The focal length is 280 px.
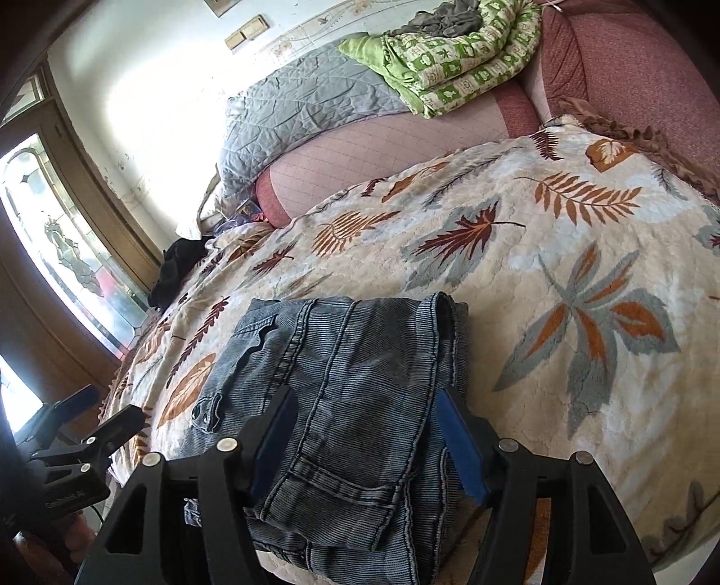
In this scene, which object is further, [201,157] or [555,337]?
[201,157]

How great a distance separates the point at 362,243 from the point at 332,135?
1.366ft

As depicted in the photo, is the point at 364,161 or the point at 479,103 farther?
the point at 364,161

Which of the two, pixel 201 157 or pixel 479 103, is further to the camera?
pixel 201 157

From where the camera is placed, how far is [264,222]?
2.552 ft

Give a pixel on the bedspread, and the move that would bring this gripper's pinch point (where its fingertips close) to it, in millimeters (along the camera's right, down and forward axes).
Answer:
(518, 252), offset (145, -98, 101)

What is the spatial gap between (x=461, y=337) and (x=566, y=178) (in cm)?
30.7

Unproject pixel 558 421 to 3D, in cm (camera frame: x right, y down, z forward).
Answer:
(11.1, 6.0, 12.2)

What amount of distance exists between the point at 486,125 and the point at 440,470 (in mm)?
668

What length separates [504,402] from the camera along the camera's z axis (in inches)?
5.89

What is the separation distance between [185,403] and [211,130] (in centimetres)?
105.0

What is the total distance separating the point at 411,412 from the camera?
15.0 centimetres

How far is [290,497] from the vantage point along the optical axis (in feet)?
0.411

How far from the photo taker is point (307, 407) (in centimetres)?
16.7

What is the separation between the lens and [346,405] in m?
0.156

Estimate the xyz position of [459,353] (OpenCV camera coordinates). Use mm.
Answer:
(61, 23, 170)

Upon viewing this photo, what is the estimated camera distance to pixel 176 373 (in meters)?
0.401

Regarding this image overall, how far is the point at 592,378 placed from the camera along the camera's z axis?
0.124m
